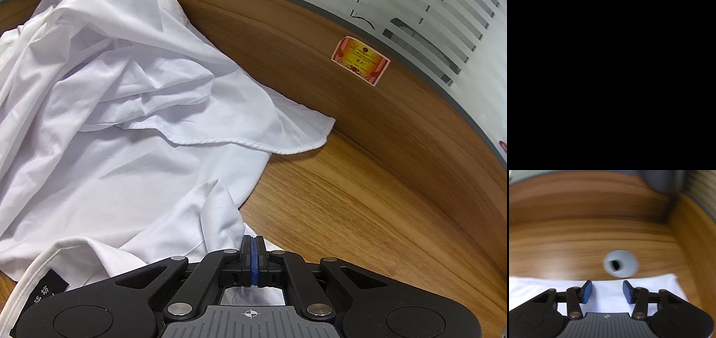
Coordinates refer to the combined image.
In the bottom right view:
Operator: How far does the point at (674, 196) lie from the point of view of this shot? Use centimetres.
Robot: 23 centimetres from the camera.
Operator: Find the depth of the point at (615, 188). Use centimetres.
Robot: 22 centimetres.
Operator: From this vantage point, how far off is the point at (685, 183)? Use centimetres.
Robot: It's roughly 19 centimetres from the lens.
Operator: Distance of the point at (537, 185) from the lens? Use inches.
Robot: The camera is 7 inches from the point at (537, 185).
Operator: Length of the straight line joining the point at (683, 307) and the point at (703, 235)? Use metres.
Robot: Straight line: 0.21 metres.
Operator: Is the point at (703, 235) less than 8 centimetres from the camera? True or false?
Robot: False
